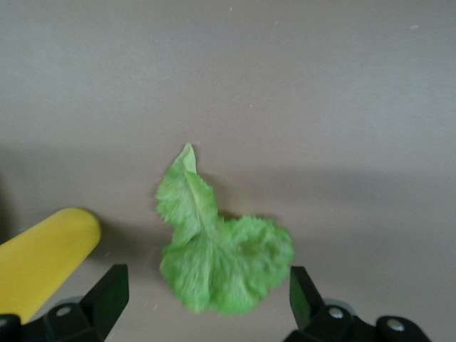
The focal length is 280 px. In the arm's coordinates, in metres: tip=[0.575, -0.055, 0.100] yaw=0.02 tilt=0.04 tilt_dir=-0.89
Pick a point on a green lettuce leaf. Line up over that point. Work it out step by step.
Green lettuce leaf: pixel (214, 256)
Going straight down, the gripper lands at: (214, 223)
Offset right in the picture: about -0.002 m
Offset up in the picture: about -0.033 m
Picture right, in the arm's axes = (cos(yaw), sin(yaw)) = (cos(0.02), sin(0.02)) = (1.000, 0.020)
Picture up, in the arm's axes = (-sin(yaw), cos(yaw)) = (-0.020, 1.000)
Move = offset right * picture right + offset up * picture up = -0.002 * (1.000, 0.020) + (-0.033) * (-0.020, 1.000) = (-0.001, -0.033) m
Goal = tip + move = (0.575, -0.055) + (-0.001, -0.033) = (0.574, -0.088) m
Distance to move = sqrt((-0.001)^2 + (-0.033)^2) = 0.033 m
Lined up before moving (within 0.02 m)? 0.033 >= 0.02, so no
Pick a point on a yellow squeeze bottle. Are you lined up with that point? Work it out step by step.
Yellow squeeze bottle: pixel (43, 261)
Going straight down, the gripper lands at: (214, 223)
Offset right in the picture: about -0.110 m
Offset up in the picture: about 0.002 m
Picture right, in the arm's axes = (cos(yaw), sin(yaw)) = (cos(0.02), sin(0.02)) = (1.000, 0.020)
Picture up, in the arm's axes = (-sin(yaw), cos(yaw)) = (-0.020, 1.000)
Move = offset right * picture right + offset up * picture up = -0.110 * (1.000, 0.020) + 0.002 * (-0.020, 1.000) = (-0.110, 0.000) m
Goal = tip + move = (0.575, -0.055) + (-0.110, 0.000) = (0.465, -0.055) m
Distance to move = sqrt((-0.110)^2 + 0.000^2) = 0.110 m
Lined up (within 0.02 m)? 0.110 >= 0.02, so no
